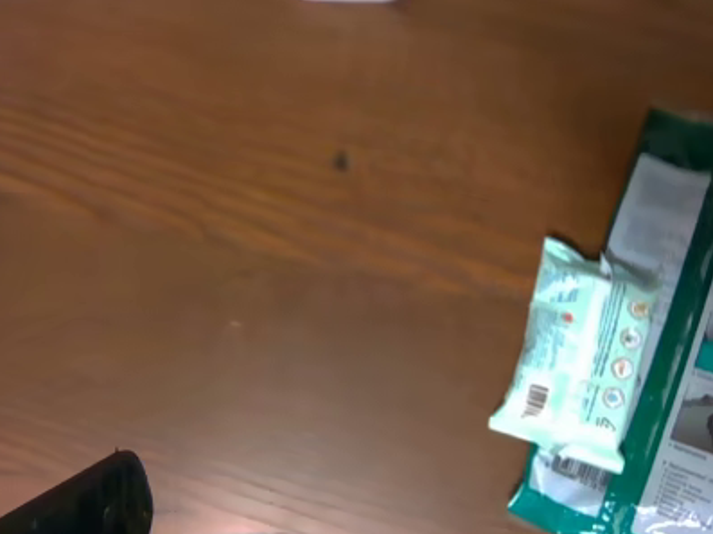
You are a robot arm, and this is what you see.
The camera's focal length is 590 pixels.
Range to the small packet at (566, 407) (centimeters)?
36.2

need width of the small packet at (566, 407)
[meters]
0.071

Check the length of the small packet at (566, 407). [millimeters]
125

